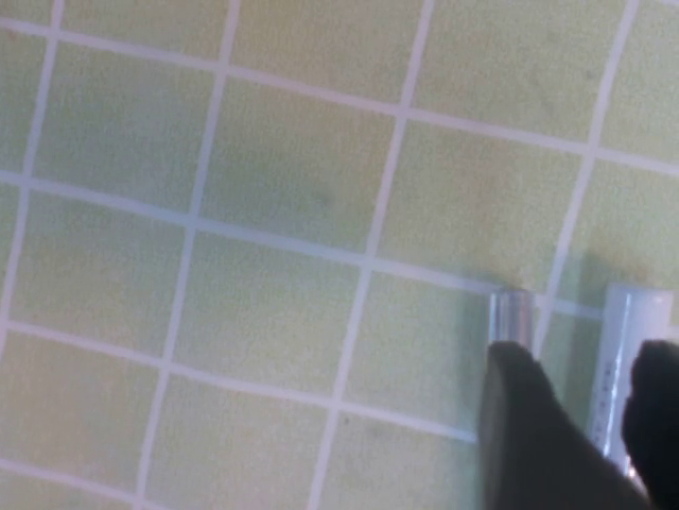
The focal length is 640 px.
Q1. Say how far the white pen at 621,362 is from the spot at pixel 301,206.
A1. 9.1 cm

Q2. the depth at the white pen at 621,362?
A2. 16.2 cm

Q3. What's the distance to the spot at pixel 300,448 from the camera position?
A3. 17.9 cm

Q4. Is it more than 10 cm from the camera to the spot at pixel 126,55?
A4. yes

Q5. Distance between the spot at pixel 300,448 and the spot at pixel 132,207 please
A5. 8.1 cm

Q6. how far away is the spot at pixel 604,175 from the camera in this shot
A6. 16.6 cm

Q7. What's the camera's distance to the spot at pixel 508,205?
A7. 16.8 cm

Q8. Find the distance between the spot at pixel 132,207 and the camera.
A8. 17.6 cm

